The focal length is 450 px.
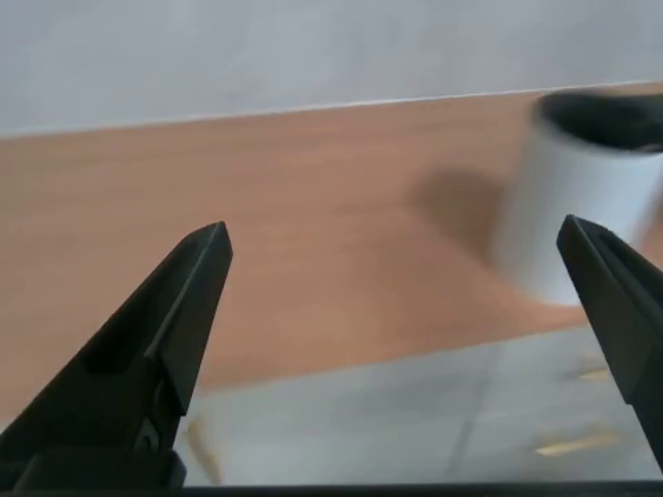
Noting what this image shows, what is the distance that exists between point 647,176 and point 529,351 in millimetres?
272

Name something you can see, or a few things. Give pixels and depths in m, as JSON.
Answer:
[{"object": "blurred holder", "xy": [586, 193], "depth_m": 0.419}]

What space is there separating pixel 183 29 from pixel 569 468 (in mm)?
1062

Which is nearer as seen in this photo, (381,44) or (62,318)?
(62,318)

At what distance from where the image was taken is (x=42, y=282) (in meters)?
0.56

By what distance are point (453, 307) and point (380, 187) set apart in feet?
0.86

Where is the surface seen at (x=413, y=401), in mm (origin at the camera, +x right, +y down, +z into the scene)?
(115, 210, 606)

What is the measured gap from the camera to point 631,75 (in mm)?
1009

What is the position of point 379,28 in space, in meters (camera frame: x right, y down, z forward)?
(0.094, -0.420, 0.852)

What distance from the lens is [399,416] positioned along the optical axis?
25.07 inches

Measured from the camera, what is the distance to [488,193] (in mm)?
697

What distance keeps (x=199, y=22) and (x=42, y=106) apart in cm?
33.5

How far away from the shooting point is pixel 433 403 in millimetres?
626

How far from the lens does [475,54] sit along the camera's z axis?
912mm

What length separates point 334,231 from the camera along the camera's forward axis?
628 mm

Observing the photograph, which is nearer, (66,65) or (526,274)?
(526,274)

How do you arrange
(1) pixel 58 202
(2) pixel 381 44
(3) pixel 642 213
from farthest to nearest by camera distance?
(2) pixel 381 44
(1) pixel 58 202
(3) pixel 642 213

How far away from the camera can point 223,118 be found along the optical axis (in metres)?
0.90
